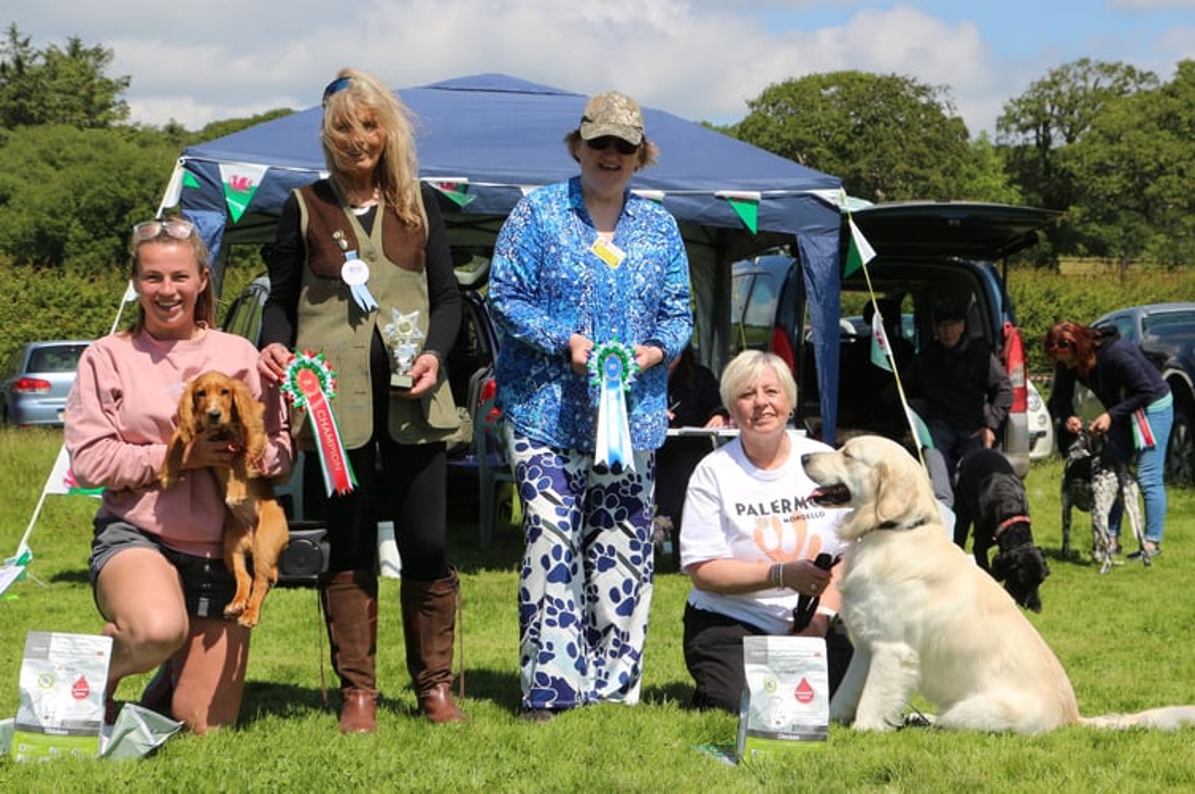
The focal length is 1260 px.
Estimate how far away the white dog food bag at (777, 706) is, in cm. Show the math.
Edges: (782, 636), (782, 750)
True span ≈ 28.9 cm
Span in pixels = 750 − 636 = 114 px
Depth = focal length × true span / span in pixels = 1260 × 28.9 / 114 = 319.4 cm
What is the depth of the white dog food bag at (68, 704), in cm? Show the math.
Edges: (52, 631), (52, 758)
True span ≈ 31.1 cm
Span in pixels = 758 − 631 = 127 px
Depth = focal length × true span / span in pixels = 1260 × 31.1 / 127 = 308.6 cm
